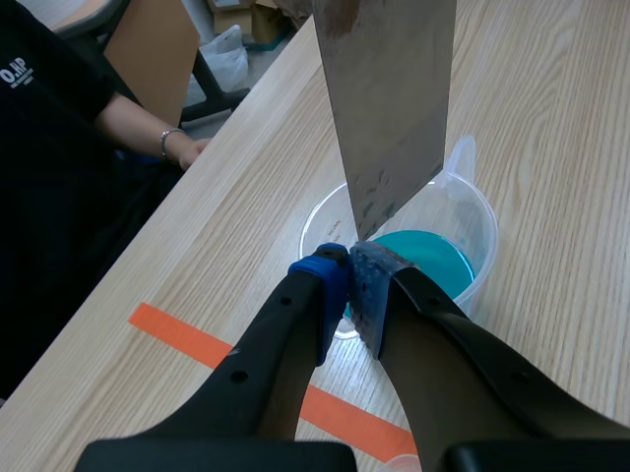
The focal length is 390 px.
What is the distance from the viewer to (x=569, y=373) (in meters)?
0.207

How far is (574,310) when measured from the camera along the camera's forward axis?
22.4cm

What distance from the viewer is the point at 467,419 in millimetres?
73

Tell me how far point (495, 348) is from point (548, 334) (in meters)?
0.180

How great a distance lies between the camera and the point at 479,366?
6.9cm

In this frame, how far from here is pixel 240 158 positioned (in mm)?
401

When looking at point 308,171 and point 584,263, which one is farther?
point 308,171

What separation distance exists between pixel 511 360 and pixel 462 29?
44.2 centimetres

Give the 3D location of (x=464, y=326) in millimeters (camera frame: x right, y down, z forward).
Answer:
(30, 17, 80)

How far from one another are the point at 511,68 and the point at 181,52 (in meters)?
1.122

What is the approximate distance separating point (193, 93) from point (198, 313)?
5.285ft

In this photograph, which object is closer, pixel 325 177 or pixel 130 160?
pixel 325 177

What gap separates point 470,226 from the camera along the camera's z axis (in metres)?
0.202

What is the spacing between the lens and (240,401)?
0.062 m

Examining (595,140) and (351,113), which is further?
(595,140)

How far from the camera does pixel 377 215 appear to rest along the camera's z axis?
4.93 inches

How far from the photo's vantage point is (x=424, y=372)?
0.289ft

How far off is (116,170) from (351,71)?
589mm

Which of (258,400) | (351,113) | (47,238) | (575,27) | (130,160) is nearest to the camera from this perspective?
(258,400)

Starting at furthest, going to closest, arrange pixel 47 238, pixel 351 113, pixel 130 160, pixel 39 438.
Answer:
1. pixel 130 160
2. pixel 47 238
3. pixel 39 438
4. pixel 351 113

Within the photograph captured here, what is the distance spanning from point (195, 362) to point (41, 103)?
0.440 metres

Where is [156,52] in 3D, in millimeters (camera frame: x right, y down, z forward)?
(-449, -533, 1066)

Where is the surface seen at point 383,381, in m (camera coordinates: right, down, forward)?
(0.040, 0.083, 0.234)
